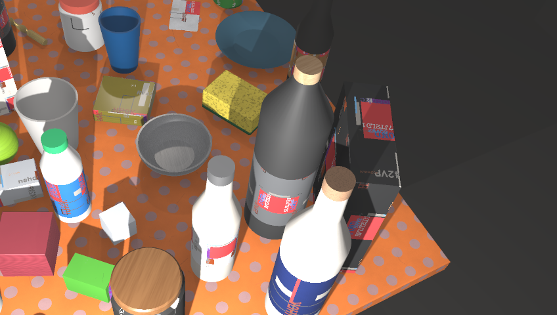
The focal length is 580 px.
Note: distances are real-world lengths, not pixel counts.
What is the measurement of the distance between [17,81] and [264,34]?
1.456ft

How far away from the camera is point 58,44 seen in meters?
1.020

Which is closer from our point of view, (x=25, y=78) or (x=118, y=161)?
(x=118, y=161)

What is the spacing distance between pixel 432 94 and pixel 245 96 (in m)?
1.564

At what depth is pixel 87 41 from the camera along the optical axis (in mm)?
992

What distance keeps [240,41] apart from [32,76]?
369 millimetres

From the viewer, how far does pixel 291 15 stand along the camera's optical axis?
2.530 meters

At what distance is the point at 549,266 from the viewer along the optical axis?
1935 mm

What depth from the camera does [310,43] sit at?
2.980ft

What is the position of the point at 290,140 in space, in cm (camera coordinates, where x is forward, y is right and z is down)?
(66.1, 1.4, -1.9)

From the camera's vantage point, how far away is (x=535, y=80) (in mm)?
2490

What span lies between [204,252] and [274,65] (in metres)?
0.425

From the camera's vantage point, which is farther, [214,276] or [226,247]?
[214,276]

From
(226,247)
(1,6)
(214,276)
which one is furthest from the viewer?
(1,6)

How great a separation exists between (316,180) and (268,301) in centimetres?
20.8

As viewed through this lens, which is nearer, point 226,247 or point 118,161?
point 226,247

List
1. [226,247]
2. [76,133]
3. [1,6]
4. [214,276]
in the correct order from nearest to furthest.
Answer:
[226,247] < [214,276] < [76,133] < [1,6]

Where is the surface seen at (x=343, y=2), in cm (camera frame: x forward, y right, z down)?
(263.2, 29.7, -70.4)

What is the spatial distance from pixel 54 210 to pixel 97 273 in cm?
13.6

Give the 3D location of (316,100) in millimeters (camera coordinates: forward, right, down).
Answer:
(645, 42, -64)

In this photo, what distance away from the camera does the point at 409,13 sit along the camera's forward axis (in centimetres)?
265.1

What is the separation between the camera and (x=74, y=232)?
2.655 ft

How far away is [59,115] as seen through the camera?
2.917 ft
